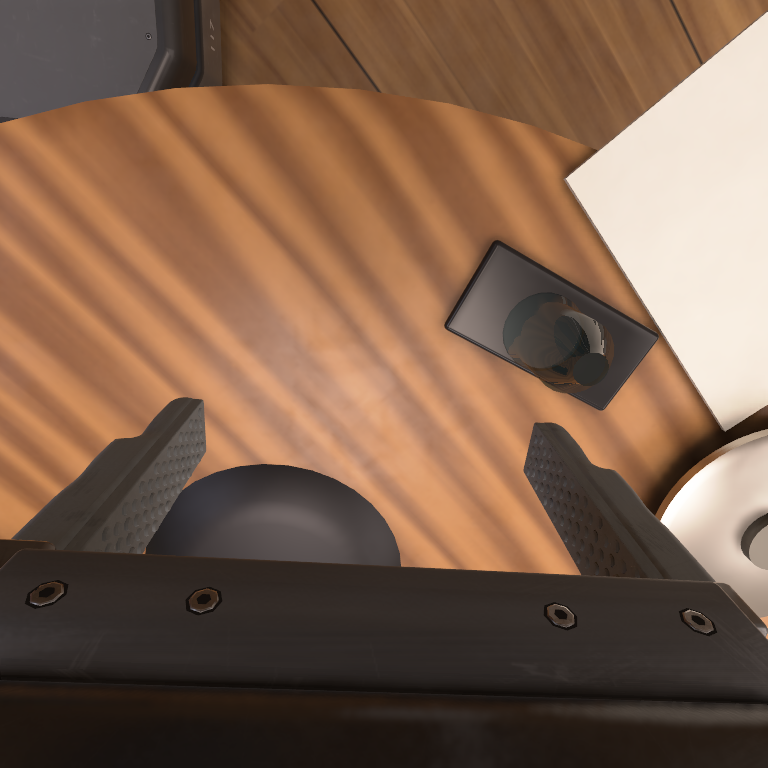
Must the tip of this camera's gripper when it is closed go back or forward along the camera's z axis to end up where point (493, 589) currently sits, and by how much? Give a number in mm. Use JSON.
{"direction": "back", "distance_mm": 91}

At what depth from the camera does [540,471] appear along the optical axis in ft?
0.51

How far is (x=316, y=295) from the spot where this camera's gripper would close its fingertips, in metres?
0.19

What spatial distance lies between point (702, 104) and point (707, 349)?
163 millimetres

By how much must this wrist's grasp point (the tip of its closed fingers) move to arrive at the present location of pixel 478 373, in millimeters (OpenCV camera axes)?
(76, -26, 194)

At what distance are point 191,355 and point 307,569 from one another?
304mm

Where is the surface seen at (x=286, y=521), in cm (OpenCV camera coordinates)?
(-7.8, 10.9, 37.6)

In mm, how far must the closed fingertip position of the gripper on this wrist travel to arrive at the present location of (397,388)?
197

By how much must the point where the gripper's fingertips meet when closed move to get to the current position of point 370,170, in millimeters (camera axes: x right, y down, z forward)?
(-4, -155, 140)

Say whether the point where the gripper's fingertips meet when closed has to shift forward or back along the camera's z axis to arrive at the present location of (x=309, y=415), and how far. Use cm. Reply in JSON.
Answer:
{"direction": "forward", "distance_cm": 20.2}

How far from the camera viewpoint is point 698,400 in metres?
0.37

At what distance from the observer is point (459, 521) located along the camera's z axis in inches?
16.01

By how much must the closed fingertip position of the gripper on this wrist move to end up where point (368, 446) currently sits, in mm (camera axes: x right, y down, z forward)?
(-8, 32, 214)

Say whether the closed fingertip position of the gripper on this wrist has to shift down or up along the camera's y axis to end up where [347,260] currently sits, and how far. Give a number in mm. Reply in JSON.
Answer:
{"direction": "up", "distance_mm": 102}

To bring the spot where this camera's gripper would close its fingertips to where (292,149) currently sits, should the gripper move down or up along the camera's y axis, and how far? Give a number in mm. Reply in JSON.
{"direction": "up", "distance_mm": 165}

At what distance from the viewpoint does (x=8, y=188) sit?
29.9cm

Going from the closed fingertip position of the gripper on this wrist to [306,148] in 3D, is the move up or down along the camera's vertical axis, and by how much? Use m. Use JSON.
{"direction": "up", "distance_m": 0.166}

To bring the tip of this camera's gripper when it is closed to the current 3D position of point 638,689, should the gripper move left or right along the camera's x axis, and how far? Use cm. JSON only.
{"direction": "right", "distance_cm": 3.6}

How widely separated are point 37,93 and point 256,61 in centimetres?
38.9

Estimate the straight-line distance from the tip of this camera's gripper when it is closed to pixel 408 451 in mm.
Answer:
221
